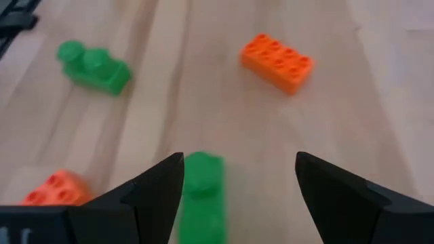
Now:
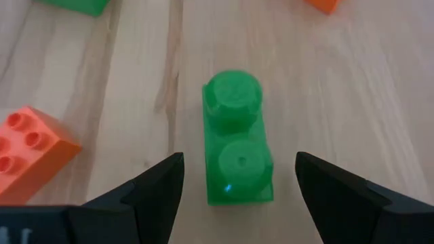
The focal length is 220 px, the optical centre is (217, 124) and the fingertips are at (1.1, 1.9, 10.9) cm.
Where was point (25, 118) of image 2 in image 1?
[59, 179]
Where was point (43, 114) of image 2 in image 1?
[72, 175]
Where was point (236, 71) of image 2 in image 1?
[201, 153]
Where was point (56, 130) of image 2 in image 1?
[79, 188]
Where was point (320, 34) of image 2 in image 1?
[283, 111]
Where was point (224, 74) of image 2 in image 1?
[193, 155]
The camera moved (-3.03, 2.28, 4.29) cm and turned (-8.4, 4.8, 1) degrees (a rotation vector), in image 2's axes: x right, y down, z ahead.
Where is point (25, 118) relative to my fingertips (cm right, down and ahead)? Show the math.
Match in image 1: (59, 179)
Lens distortion: small
Corrected for the turn = (59, 179) rotated by (8.4, -4.8, -1) degrees = (35, 151)
Parallax in y = 151 - 118 = 33 px
Pixels from centre = 151 - 124 = 27 px
Depth = (focal length * move down - pixels from centre * move ahead) / parallax = (220 * 2.28 - 27 * 4.29) / 33 = (501.6 - 115.83) / 33 = 385.77 / 33 = 11.7 cm
Right of the camera: about -10.4 cm
Down from the camera: about -0.3 cm
From the fingertips = (right, down, depth) - fingertips = (-10.4, -0.3, 11.7) - (1.1, 1.9, 10.9) = (-11.5, -2.2, 0.8) cm
Between the fingers? no
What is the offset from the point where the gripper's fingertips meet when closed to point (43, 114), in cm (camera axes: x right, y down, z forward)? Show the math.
Match in image 1: (72, 175)
Lens distortion: small
Corrected for the turn = (72, 175) rotated by (8.4, -4.8, -1) degrees = (49, 147)
Parallax in y = 147 - 114 = 33 px
Pixels from centre = 147 - 124 = 23 px
Depth = (focal length * move down - pixels from centre * move ahead) / parallax = (220 * 2.28 - 23 * 4.29) / 33 = (501.6 - 98.67) / 33 = 402.93 / 33 = 12.2 cm
Right of the camera: about -9.8 cm
Down from the camera: about -0.5 cm
From the fingertips = (right, down, depth) - fingertips = (-9.8, -0.5, 12.2) - (1.1, 1.9, 10.9) = (-10.9, -2.4, 1.3) cm
Between the fingers? no
